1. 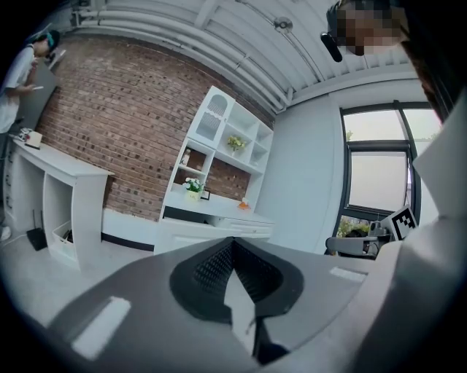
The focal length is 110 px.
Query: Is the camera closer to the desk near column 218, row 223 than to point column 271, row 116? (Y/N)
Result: Y
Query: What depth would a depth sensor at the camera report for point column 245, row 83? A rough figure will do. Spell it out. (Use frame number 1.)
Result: One hundred thirty-two centimetres
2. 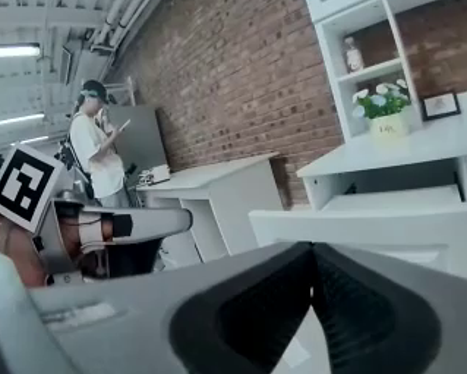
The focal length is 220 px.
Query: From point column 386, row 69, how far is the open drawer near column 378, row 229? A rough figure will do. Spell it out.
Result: Sixty-eight centimetres
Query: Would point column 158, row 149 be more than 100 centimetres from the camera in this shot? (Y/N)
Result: Y
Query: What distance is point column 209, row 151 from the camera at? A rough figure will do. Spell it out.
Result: One hundred ninety-five centimetres
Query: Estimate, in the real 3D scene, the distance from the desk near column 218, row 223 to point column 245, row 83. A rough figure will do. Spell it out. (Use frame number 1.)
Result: One hundred ninety-one centimetres
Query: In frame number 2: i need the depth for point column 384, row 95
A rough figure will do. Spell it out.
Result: Forty-nine centimetres
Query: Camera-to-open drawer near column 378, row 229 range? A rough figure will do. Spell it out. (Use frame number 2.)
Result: Twenty-six centimetres
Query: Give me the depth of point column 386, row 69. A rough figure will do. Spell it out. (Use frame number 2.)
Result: Fifty-nine centimetres
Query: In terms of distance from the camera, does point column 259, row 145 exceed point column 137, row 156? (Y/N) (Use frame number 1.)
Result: Y
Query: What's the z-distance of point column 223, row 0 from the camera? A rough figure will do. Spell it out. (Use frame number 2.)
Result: One hundred thirty-two centimetres
